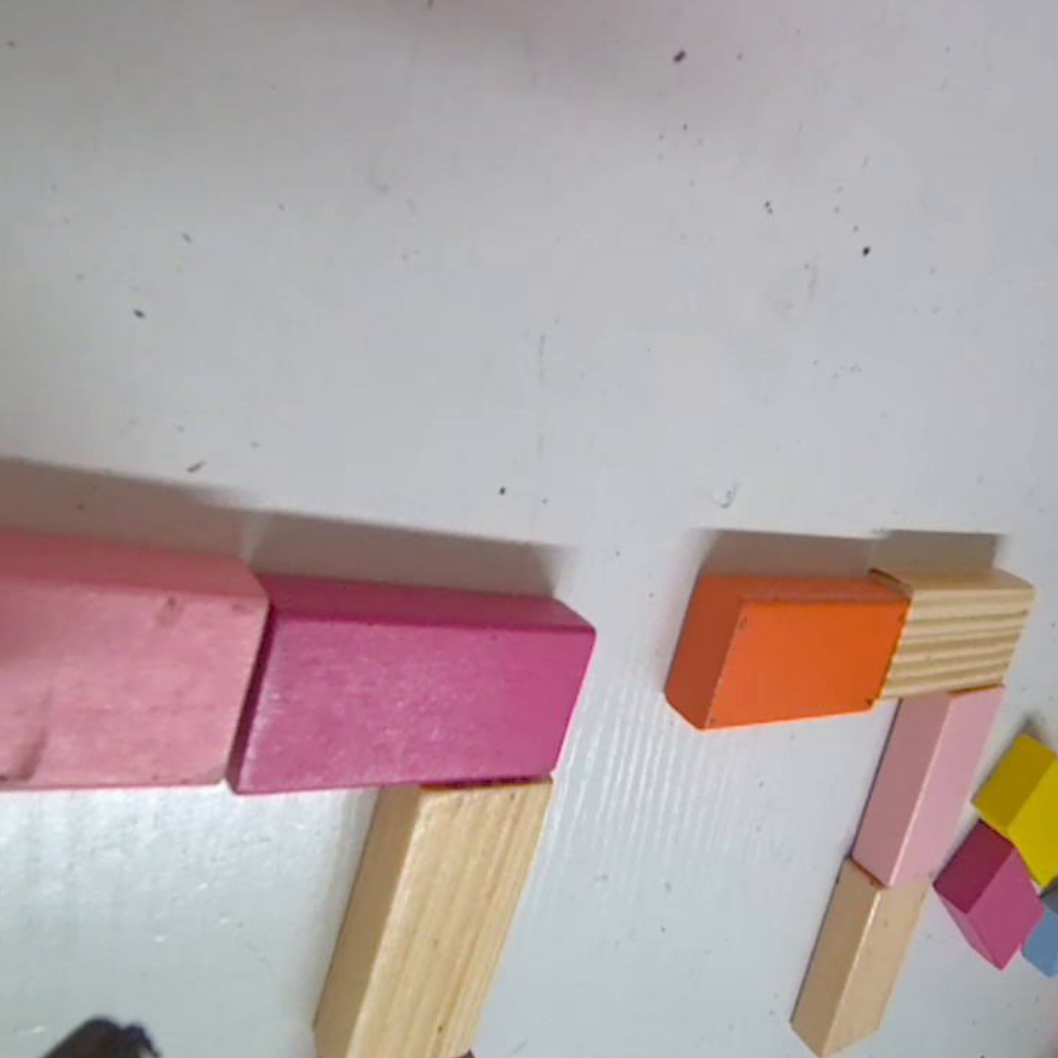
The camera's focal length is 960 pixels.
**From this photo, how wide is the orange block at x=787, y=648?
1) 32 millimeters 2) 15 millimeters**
1

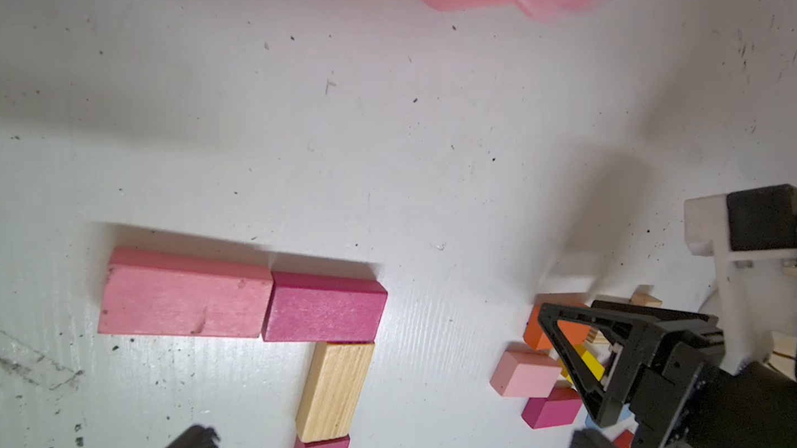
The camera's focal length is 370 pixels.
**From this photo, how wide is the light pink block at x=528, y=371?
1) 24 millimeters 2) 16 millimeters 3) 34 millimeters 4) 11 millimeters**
3

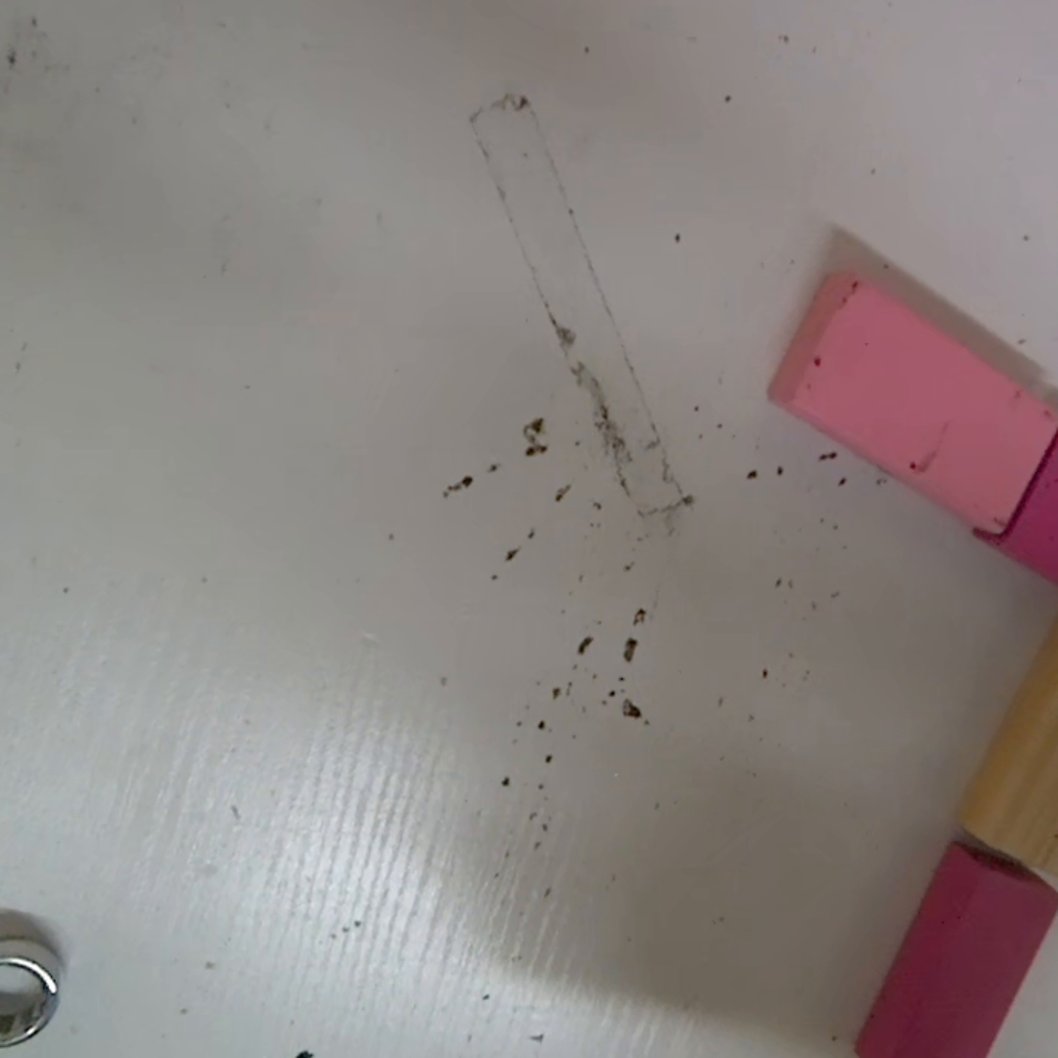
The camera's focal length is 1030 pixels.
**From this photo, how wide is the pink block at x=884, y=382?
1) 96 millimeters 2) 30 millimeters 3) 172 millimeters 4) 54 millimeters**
2

